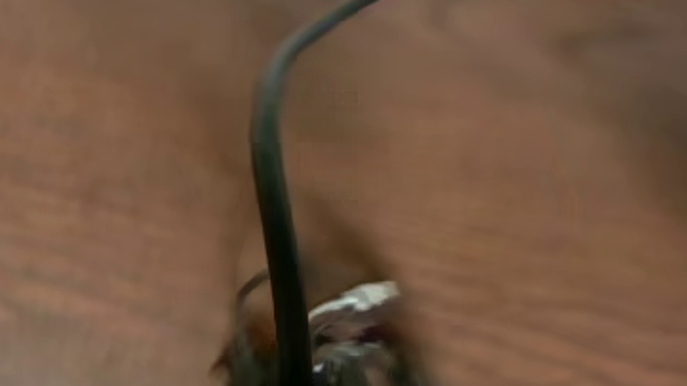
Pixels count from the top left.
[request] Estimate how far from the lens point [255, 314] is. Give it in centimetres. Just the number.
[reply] 35.2
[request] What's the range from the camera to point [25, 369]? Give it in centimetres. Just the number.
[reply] 30.8
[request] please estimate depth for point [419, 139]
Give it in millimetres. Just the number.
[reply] 413
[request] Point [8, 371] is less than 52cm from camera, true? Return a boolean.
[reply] true
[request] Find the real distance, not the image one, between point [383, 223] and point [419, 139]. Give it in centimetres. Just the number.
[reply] 6.4
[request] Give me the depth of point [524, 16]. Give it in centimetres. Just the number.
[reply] 46.7
